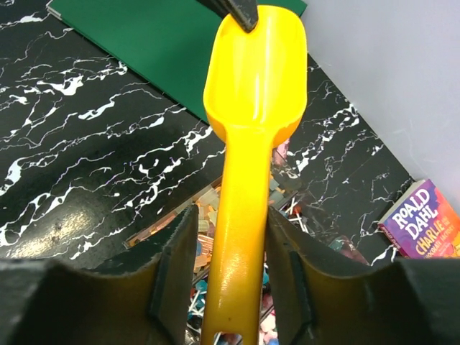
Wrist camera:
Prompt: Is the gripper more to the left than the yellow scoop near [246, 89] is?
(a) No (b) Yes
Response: b

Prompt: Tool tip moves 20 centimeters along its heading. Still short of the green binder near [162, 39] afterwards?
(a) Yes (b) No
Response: a

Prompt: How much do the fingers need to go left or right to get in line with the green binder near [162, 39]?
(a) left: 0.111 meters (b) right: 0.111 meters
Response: a

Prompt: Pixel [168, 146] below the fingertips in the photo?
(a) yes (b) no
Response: b

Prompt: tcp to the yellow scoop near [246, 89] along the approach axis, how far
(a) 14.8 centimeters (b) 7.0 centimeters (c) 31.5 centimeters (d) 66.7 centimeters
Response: b

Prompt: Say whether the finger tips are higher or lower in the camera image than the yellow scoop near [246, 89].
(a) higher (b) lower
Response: b

